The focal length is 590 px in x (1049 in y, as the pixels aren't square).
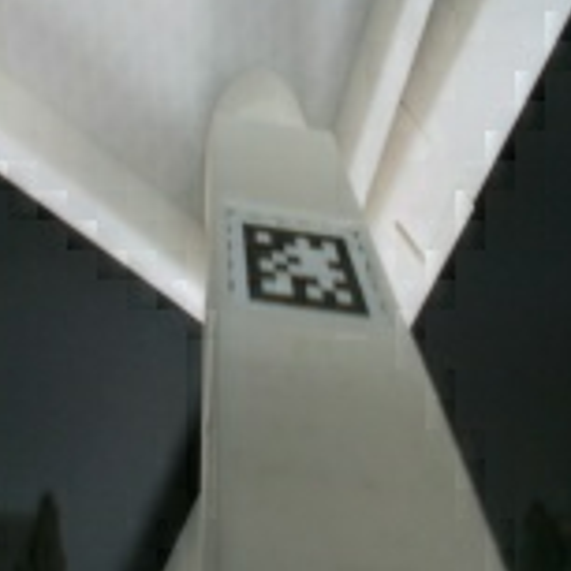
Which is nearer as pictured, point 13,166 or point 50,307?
point 13,166

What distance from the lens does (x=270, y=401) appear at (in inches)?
2.94

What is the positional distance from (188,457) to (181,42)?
0.269 feet

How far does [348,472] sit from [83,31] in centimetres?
13.3

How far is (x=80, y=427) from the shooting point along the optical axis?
200 millimetres

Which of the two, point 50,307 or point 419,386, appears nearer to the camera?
point 419,386

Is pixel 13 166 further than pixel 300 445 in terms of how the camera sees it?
Yes

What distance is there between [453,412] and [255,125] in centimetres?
10.6

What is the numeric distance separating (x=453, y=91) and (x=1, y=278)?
141mm

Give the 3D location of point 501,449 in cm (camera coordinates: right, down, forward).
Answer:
(7.9, 3.3, 22.2)

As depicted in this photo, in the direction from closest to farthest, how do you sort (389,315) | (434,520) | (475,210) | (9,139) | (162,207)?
(434,520) → (389,315) → (9,139) → (162,207) → (475,210)

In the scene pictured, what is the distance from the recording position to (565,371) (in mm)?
217

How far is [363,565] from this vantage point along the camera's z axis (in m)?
0.060

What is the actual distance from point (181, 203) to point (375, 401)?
118mm

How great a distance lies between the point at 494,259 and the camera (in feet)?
0.670

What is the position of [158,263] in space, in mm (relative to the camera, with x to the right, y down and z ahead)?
(-35, -3, 161)

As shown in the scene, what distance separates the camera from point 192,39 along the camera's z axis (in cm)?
17.5

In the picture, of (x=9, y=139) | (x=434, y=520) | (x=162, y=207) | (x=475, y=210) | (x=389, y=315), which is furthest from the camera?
(x=475, y=210)

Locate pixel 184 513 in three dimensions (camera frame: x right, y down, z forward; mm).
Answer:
(-36, 46, 212)

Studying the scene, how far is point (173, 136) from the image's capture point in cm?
18.1

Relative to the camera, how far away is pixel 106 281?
0.190 meters

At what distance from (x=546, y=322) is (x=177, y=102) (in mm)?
134

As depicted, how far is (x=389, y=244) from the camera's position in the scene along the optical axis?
169 millimetres
